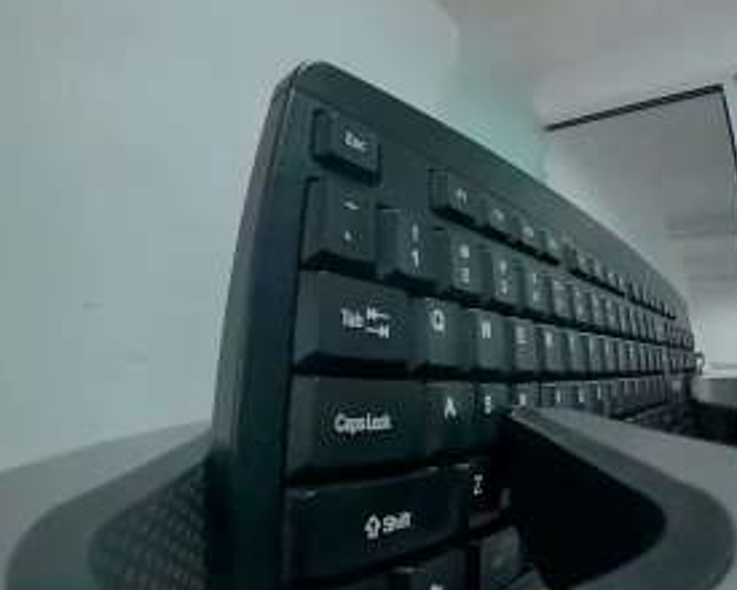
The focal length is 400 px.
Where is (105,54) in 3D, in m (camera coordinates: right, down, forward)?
(-0.581, -0.498, 0.694)

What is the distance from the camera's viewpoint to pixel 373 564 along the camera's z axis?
0.315ft

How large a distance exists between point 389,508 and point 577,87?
227.2 centimetres

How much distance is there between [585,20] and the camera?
174.3 cm

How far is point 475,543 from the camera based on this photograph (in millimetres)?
112

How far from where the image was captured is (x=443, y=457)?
108 millimetres

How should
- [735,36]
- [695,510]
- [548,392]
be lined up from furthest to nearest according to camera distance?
[735,36] > [548,392] > [695,510]

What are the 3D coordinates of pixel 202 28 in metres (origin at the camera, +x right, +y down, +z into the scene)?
(-0.422, -0.646, 0.828)

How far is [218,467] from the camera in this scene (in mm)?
87

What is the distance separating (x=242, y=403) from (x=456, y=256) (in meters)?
0.067

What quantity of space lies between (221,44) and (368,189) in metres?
1.038

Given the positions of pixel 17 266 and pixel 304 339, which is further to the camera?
pixel 17 266

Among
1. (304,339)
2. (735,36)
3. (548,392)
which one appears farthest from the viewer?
(735,36)

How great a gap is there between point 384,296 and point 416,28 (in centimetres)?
162.8

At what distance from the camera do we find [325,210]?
0.311 ft

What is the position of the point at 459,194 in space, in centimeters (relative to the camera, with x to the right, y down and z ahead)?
(2.7, -2.9, 11.4)

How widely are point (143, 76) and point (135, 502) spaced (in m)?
0.977

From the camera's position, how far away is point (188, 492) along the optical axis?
8.5 cm

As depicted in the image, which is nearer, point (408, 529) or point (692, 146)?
point (408, 529)

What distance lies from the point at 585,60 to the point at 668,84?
50.2 cm

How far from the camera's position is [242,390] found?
85 millimetres

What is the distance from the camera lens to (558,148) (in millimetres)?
1991

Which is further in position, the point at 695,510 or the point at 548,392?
the point at 548,392
